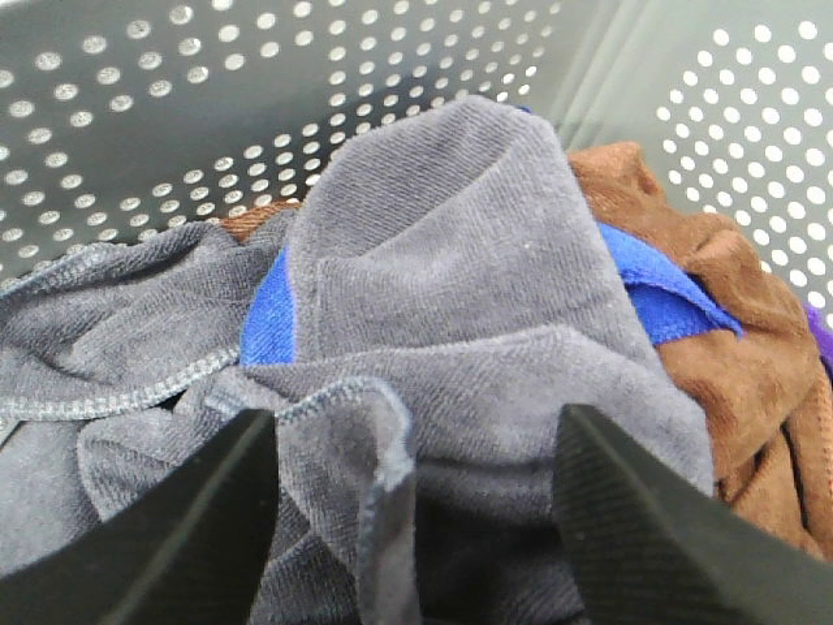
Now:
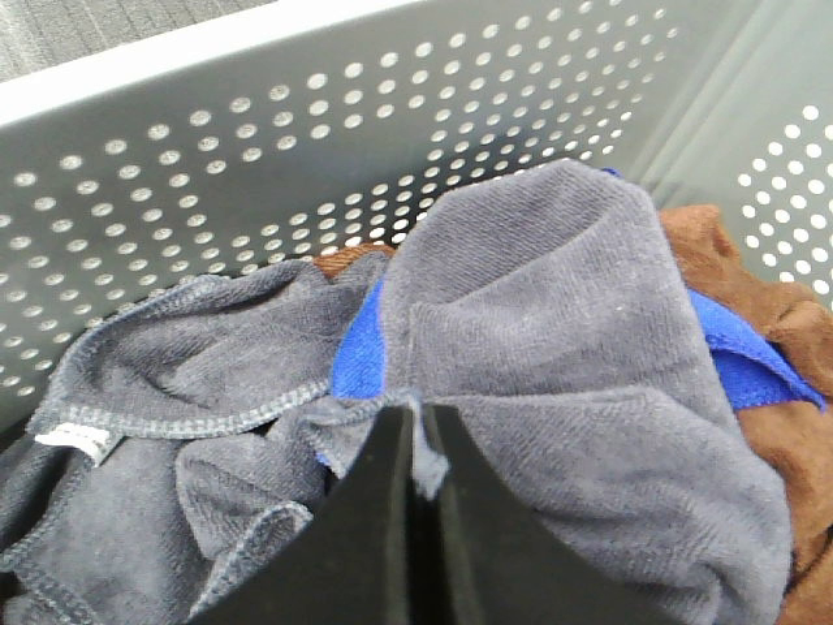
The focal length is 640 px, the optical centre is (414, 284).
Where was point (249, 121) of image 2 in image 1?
[109, 64]
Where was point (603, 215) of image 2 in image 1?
[507, 150]
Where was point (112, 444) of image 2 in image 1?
[7, 430]
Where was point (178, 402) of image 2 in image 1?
[76, 381]
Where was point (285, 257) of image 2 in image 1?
[187, 219]
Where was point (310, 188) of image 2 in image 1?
[199, 141]
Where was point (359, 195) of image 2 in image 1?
[260, 148]
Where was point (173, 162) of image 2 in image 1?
[28, 114]
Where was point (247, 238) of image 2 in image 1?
[138, 200]
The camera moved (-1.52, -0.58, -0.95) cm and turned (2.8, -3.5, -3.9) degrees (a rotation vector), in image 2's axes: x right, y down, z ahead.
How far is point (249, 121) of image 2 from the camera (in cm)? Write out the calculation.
Match in image 1: (109, 64)
Lens distortion: small
With the camera's turn undone = (109, 64) rotated by (-2.8, 3.5, 3.9) degrees = (174, 86)
Disparity in x = 174 - 249 = -75 px
Pixels from centre = 174 - 414 = -240 px
Depth = (focal length * move right - pixels from centre * move ahead) / disparity = (640 * (-1.52) - (-240) * (-0.95)) / (-75) = (-972.8 - 228) / (-75) = -1200.8 / (-75) = 16.0 cm
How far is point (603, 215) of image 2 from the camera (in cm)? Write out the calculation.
Match in image 1: (507, 150)
Lens distortion: small
With the camera's turn undone = (507, 150) rotated by (-2.8, 3.5, 3.9) degrees = (554, 189)
Disparity in x = 554 - 603 = -49 px
Pixels from centre = 554 - 414 = 140 px
Depth = (focal length * move right - pixels from centre * move ahead) / disparity = (640 * (-1.52) - 140 * (-0.95)) / (-49) = (-972.8 - (-133)) / (-49) = -839.8 / (-49) = 17.1 cm
